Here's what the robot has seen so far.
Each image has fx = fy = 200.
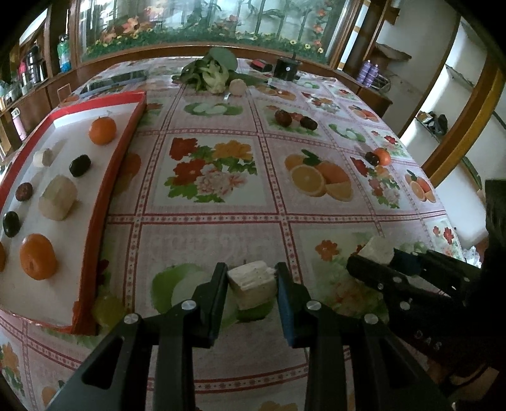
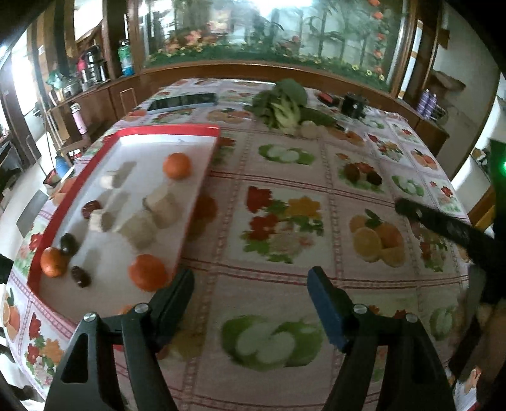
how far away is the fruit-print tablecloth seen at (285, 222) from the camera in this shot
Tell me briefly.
Roughly 8.1 inches.
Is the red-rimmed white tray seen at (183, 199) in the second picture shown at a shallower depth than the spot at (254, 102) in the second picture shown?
Yes
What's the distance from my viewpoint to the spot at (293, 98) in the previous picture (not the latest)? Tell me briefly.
Close to 13.1 inches.
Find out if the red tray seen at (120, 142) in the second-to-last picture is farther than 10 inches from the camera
No
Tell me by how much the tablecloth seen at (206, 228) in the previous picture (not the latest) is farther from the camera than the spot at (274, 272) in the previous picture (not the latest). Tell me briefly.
1.5 inches more distance.
